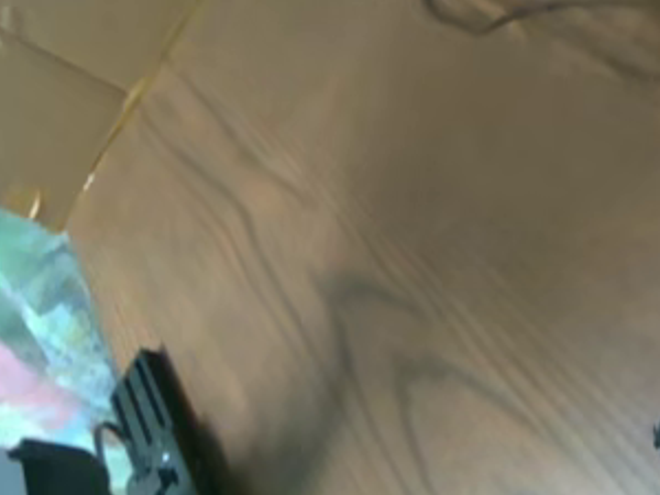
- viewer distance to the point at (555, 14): 45.3 centimetres.
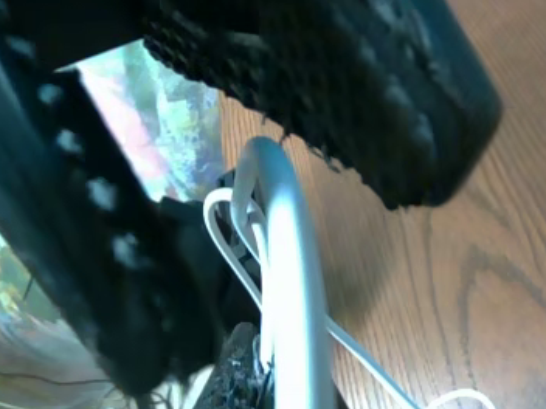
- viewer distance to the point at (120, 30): 10.1 centimetres.
